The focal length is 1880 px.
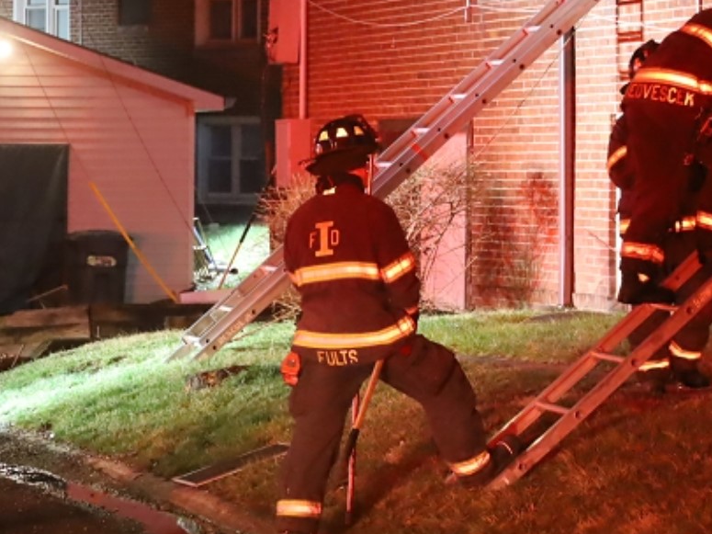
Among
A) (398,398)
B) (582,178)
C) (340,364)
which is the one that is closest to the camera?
(340,364)

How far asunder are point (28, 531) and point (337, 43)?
1246 cm

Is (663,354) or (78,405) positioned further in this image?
(78,405)

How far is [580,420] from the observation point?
30.5 ft

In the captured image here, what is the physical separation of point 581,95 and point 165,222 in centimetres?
1143

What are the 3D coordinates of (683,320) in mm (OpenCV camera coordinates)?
(1638, 266, 9507)

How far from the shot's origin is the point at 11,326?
21.1 metres

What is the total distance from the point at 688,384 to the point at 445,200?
287 inches

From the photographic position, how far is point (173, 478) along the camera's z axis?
11581 mm

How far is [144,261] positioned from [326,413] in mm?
18155

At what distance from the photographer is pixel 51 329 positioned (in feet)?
69.5

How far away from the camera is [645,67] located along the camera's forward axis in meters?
9.77

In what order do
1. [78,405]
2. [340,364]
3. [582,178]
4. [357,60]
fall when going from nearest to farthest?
1. [340,364]
2. [78,405]
3. [582,178]
4. [357,60]

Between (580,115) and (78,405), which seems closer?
(78,405)

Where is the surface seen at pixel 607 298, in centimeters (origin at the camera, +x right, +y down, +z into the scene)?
(232, 29, 1748)

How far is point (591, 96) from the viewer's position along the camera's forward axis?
1769 cm

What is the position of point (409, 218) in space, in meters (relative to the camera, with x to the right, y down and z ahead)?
(0.48, -0.44, 16.93)

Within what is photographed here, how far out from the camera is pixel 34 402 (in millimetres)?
15409

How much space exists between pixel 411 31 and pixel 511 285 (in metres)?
3.24

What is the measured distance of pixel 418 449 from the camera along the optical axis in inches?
412

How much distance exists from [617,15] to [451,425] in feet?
29.2

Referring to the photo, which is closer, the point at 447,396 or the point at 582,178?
the point at 447,396

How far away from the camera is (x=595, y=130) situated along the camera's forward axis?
693 inches
